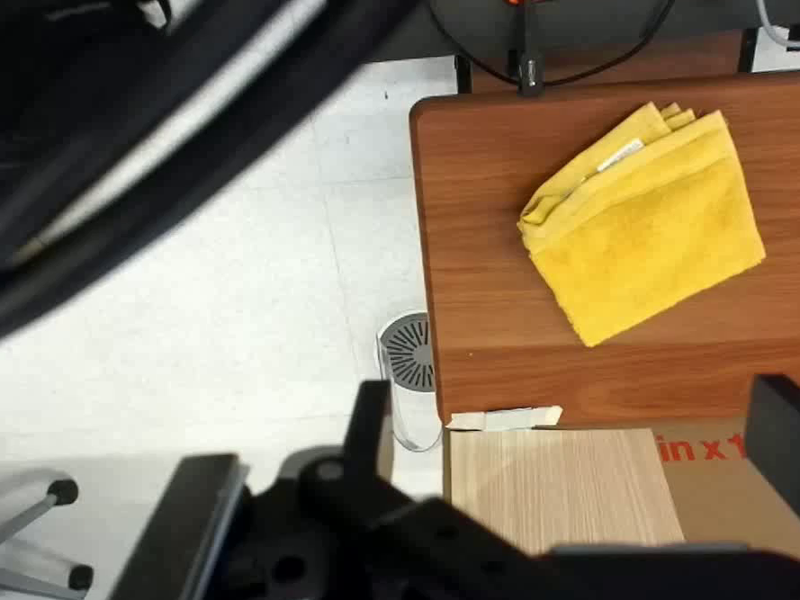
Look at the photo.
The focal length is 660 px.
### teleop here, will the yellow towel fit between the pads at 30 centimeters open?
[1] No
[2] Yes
[2] Yes

